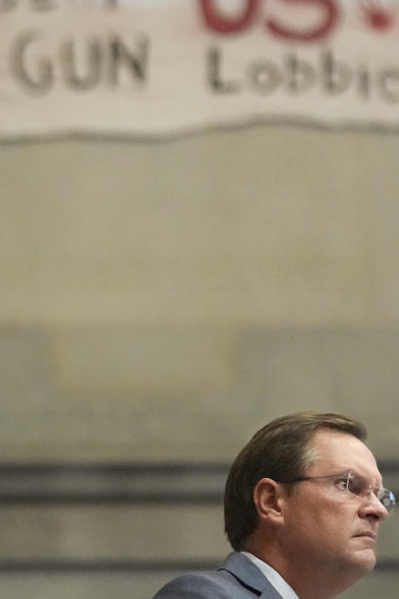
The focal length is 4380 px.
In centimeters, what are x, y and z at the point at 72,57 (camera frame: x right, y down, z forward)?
(-27, -51, 918)

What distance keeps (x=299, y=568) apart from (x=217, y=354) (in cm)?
358

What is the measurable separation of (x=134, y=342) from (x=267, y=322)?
0.32 m

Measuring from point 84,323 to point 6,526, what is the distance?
1.42ft

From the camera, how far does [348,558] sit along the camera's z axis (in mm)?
5268

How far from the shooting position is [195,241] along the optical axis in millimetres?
9196

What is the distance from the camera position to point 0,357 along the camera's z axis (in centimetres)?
868

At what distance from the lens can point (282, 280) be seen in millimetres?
9206

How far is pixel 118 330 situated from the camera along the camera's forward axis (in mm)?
8827

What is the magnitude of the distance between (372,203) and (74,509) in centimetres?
118

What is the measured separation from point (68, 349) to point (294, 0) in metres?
1.29

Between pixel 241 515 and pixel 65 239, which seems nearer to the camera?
pixel 241 515

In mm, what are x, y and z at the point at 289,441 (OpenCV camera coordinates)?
(111, 175, 5416)

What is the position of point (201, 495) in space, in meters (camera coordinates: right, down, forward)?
(0.00, 0.38, 8.45)

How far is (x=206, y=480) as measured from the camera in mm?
8672

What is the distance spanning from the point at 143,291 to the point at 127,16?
62cm

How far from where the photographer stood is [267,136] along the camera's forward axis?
9612 millimetres

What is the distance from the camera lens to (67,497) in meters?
8.66

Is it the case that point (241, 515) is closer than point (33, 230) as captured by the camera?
Yes

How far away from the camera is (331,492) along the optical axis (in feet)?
17.3
